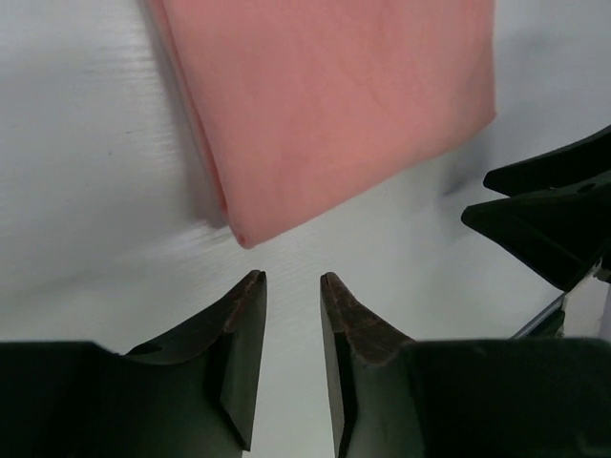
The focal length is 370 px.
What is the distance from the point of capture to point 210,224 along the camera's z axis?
180mm

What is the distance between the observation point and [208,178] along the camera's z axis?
17.2cm

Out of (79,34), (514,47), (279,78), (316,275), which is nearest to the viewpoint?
(79,34)

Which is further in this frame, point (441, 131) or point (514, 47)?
point (514, 47)

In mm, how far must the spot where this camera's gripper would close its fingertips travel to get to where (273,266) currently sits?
61

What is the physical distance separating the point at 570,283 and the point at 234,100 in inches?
8.64

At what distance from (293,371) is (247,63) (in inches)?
7.25

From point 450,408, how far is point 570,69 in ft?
1.386

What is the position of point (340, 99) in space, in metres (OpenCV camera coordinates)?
(0.016, -0.067, 0.184)

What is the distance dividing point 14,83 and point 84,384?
0.129 m

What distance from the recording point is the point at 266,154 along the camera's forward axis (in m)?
0.170

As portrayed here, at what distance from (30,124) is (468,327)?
0.382 metres

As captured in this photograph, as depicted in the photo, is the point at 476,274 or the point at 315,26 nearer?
the point at 315,26

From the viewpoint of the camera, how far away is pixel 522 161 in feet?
0.928

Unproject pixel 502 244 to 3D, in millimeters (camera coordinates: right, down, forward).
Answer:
(131, 7, 249)

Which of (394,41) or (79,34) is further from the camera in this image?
(394,41)

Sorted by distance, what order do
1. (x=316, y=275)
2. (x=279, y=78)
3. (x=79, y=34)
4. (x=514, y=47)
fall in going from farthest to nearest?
(x=514, y=47), (x=316, y=275), (x=279, y=78), (x=79, y=34)

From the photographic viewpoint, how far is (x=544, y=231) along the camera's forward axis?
0.760 feet

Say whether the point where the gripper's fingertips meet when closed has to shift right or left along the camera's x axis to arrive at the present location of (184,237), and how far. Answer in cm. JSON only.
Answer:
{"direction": "left", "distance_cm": 5.2}

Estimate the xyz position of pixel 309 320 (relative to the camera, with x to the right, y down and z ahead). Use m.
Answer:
(0.001, 0.055, 0.238)

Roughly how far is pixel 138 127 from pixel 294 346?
15.6 centimetres

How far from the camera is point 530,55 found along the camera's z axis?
0.301 metres

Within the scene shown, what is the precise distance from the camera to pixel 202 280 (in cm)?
18.6

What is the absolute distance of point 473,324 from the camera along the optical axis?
381mm

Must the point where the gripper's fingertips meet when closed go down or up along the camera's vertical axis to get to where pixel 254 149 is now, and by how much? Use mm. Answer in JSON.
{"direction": "up", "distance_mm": 54}

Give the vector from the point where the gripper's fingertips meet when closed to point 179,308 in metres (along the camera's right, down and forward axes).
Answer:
(-0.057, 0.020, 0.033)

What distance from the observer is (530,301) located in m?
0.454
